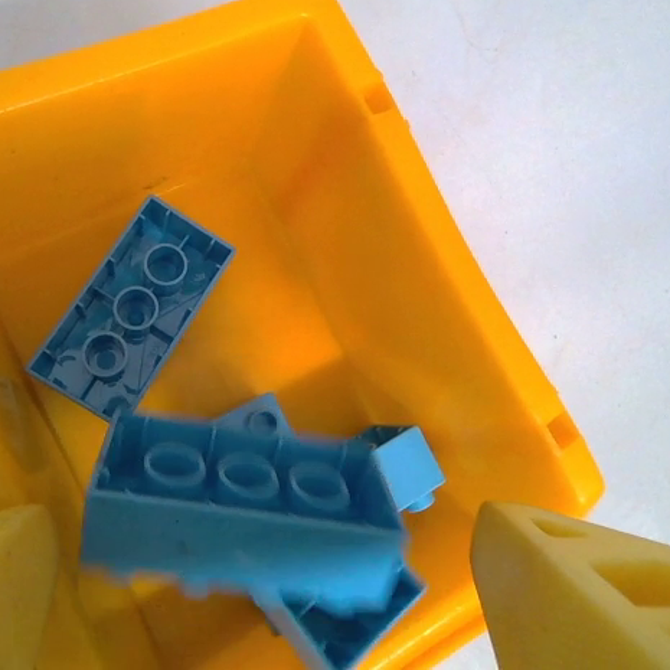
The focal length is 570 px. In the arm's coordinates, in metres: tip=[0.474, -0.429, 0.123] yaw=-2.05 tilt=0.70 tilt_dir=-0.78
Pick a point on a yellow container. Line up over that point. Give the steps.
Yellow container: at (398, 267)
Where the gripper would land: (258, 530)
Offset right in the image ≈ 0.046 m
Offset up in the image ≈ 0.060 m
Image right, in the arm's axes = (cos(yaw), sin(yaw)) = (cos(-2.05), sin(-2.05)) = (-0.461, -0.887)
Image up, in the arm's axes = (-sin(yaw), cos(yaw)) = (0.887, -0.461)
Move = offset right × image right + offset up × image up = 0.046 × (-0.461, -0.887) + 0.060 × (0.887, -0.461) = (0.032, -0.068) m
New position = tip + move = (0.474, -0.429) + (0.032, -0.068) = (0.506, -0.497) m
Distance to move = √(0.032² + (-0.068)²) = 0.075 m
Lined up already (within 0.02 m)? 0.075 ≥ 0.02, so no
